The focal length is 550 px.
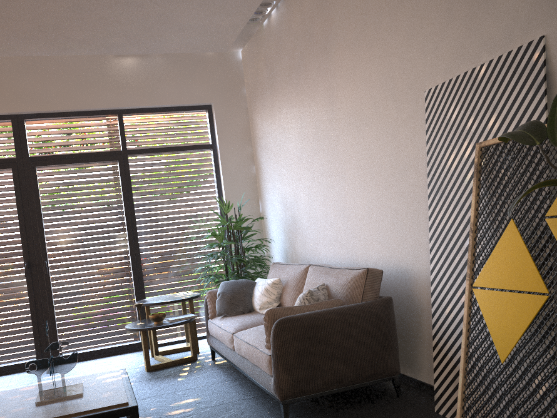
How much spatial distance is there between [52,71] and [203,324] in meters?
3.49

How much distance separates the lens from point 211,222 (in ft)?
23.1

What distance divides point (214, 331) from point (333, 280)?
153 cm

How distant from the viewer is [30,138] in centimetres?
640

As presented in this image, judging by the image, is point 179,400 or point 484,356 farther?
point 179,400

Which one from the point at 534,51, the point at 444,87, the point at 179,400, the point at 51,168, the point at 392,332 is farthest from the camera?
the point at 51,168

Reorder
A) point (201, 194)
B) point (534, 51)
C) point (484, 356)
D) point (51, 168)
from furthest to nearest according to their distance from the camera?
point (201, 194)
point (51, 168)
point (484, 356)
point (534, 51)

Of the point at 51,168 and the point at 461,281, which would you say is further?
the point at 51,168

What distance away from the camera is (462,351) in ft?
9.69

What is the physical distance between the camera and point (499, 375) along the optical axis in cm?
270

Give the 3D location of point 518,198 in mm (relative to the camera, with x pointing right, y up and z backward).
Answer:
(799, 33, -1876)

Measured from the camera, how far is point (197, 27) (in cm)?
580

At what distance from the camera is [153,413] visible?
4.06 meters

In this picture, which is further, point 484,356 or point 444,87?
point 444,87

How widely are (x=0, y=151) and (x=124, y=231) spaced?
1653 mm

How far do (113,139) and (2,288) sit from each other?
7.04ft

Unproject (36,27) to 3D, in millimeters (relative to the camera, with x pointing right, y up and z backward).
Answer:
(-2287, 1710, -5272)

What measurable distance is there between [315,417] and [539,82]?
2378mm

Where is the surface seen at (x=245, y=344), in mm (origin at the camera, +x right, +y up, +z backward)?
(-252, -1037, -4190)

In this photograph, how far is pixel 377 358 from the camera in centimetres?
373

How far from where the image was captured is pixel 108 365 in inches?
232

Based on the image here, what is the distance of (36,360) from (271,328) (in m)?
1.61

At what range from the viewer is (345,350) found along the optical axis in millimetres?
3653
